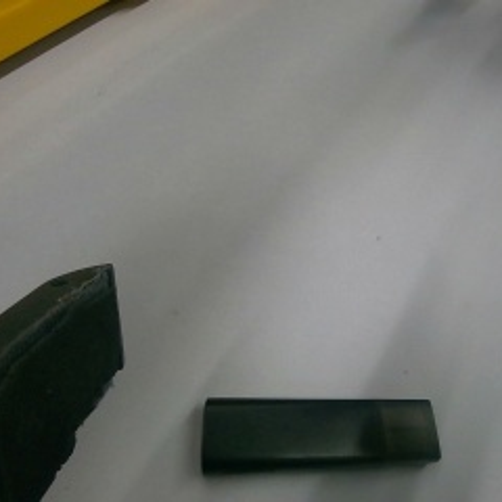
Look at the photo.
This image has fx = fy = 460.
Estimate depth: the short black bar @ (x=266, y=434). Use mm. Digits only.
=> 115
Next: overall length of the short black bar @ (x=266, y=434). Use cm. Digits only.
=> 6.1
